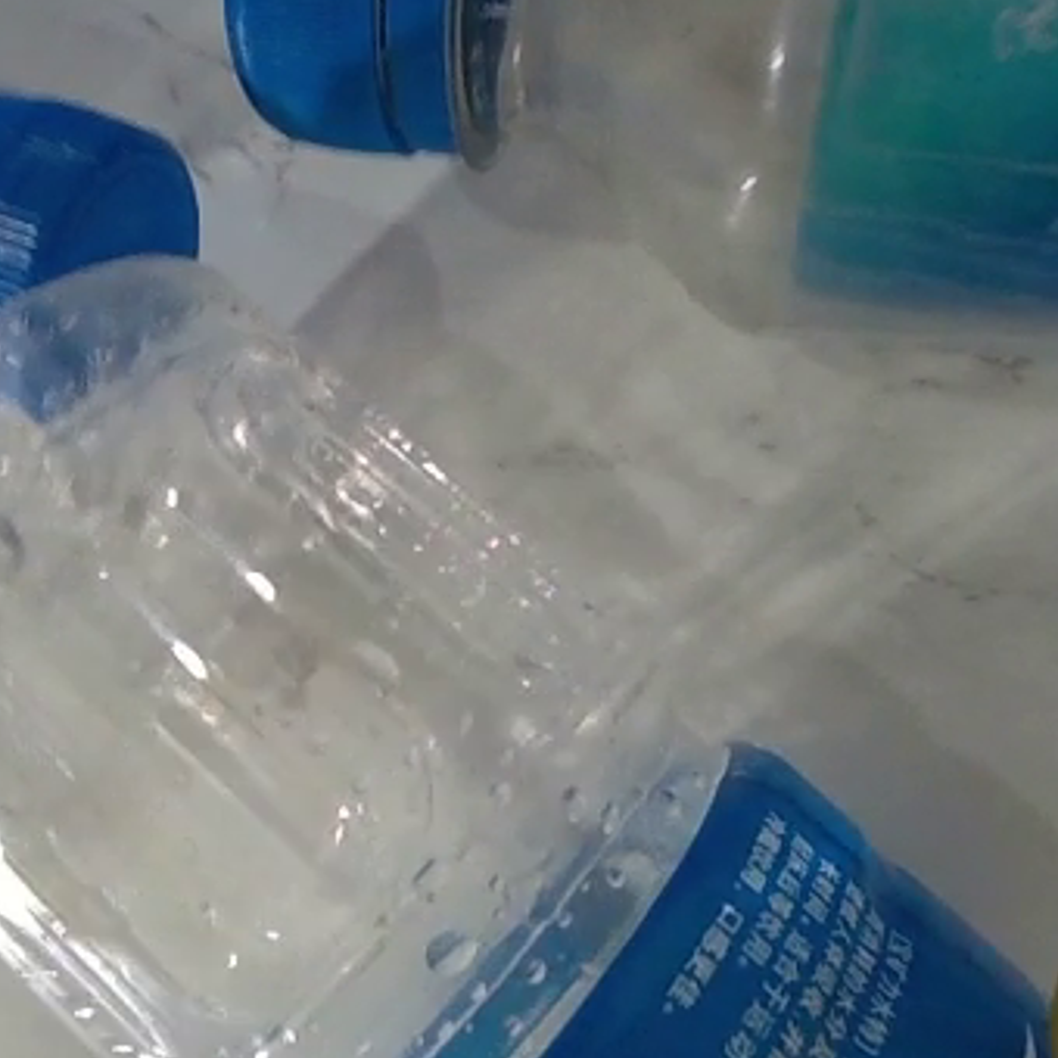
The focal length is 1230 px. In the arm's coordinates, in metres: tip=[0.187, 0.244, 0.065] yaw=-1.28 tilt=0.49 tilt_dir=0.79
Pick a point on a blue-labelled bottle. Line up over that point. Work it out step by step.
Blue-labelled bottle: at (1012, 45)
Going straight down, the gripper lands at: (455, 980)
Gap right in the image ≈ 0.039 m
Gap up in the image ≈ 0.068 m
Image right, in the arm's axes = (cos(yaw), sin(yaw)) = (cos(-1.28), sin(-1.28)) = (0.287, -0.958)
Image up, in the arm's axes = (-sin(yaw), cos(yaw)) = (0.958, 0.287)
Move = gap right · image right + gap up · image up = 0.039 · (0.287, -0.958) + 0.068 · (0.958, 0.287) = (0.076, -0.018) m
Target = tip + move = (0.187, 0.244) + (0.076, -0.018) = (0.263, 0.226) m
Distance to move = √(0.076² + (-0.018)²) = 0.078 m
Already lined up (within 0.02 m)? 0.078 ≥ 0.02, so no
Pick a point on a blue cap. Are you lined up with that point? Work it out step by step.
Blue cap: at (17, 194)
Going straight down, the gripper lands at: (455, 980)
Gap right in the image ≈ -0.045 m
Gap up in the image ≈ 0.066 m
Image right, in the arm's axes = (cos(yaw), sin(yaw)) = (cos(-1.28), sin(-1.28)) = (0.287, -0.958)
Image up, in the arm's axes = (-sin(yaw), cos(yaw)) = (0.958, 0.287)
Move = gap right · image right + gap up · image up = -0.045 · (0.287, -0.958) + 0.066 · (0.958, 0.287) = (0.050, 0.062) m
Target = tip + move = (0.187, 0.244) + (0.050, 0.062) = (0.237, 0.306) m
Distance to move = √(0.050² + 0.062²) = 0.080 m
Lined up (within 0.02 m)? 0.080 ≥ 0.02, so no
